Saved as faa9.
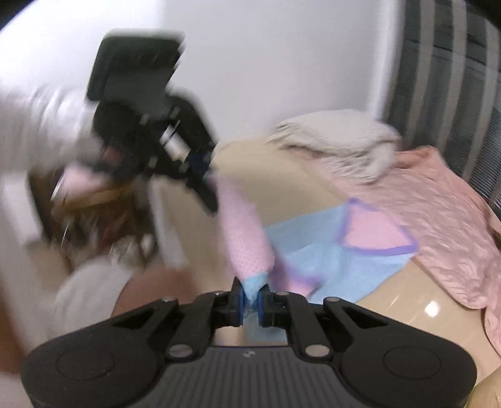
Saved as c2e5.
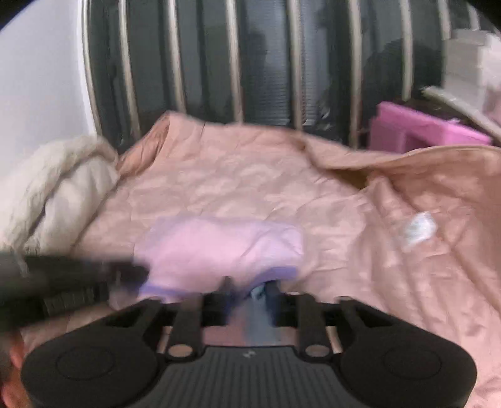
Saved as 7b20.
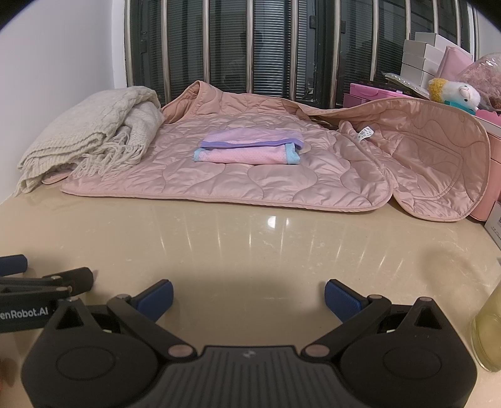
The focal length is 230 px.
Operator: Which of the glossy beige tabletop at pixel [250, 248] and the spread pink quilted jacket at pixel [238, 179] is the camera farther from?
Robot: the spread pink quilted jacket
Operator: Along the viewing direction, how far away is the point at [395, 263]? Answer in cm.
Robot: 17.2 cm
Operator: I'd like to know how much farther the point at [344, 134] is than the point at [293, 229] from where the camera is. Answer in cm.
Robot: 19.2 cm
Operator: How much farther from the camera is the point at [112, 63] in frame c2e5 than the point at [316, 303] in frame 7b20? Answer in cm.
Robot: 30.2 cm
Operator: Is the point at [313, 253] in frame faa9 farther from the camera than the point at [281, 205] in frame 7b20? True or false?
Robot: true
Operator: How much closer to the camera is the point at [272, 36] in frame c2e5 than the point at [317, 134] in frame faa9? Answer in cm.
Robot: 12.8 cm
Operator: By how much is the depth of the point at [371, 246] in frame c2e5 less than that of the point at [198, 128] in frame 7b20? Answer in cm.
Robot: 27.5 cm
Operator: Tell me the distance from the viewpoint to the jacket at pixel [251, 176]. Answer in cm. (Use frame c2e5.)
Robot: 36.7 cm
